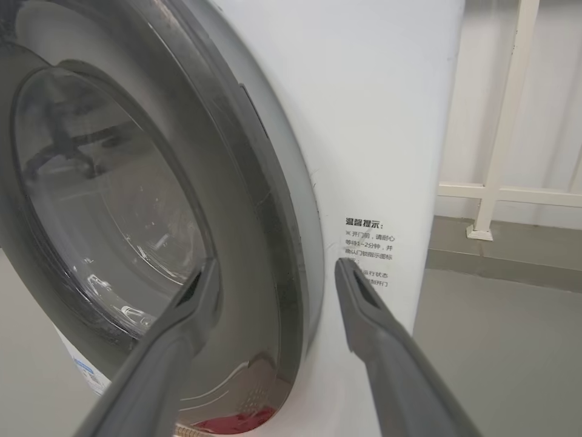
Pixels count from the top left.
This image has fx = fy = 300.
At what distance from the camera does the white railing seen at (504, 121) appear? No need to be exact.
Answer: around 85 centimetres
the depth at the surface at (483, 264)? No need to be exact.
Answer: around 92 centimetres
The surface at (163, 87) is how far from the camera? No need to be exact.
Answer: around 14 centimetres
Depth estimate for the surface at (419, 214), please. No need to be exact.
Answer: around 17 centimetres
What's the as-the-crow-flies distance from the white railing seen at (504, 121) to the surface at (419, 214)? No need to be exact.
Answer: around 88 centimetres
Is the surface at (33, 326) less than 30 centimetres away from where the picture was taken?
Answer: no
